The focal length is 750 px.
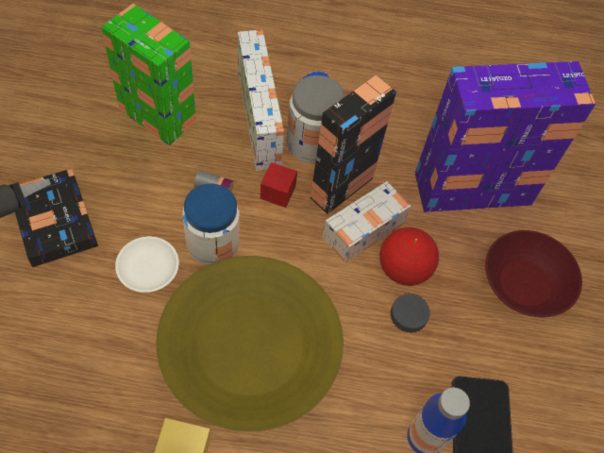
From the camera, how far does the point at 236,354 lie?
0.930 m

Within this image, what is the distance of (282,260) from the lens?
1.006 meters

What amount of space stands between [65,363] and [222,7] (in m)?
0.643

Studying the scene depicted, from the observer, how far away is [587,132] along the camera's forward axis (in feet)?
3.787

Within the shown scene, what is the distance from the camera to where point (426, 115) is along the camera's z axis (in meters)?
1.149

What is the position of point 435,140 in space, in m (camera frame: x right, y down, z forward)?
(0.175, -0.113, 0.983)

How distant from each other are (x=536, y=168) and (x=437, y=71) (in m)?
0.282

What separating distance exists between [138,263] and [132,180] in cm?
13.6

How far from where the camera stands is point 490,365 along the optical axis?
95.1 cm

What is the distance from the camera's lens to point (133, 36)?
963 millimetres

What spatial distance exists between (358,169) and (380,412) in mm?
320

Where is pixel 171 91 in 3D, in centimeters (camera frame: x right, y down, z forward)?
(-17.6, -18.2, 100.2)

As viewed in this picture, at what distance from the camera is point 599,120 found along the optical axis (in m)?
1.168

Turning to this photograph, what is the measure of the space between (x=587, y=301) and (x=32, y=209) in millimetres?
751

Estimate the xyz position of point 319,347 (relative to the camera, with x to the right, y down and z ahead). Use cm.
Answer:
(2.2, 15.2, 93.4)

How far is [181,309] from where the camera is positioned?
942 mm

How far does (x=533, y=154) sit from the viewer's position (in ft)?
3.158

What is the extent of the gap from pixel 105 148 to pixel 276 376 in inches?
16.60
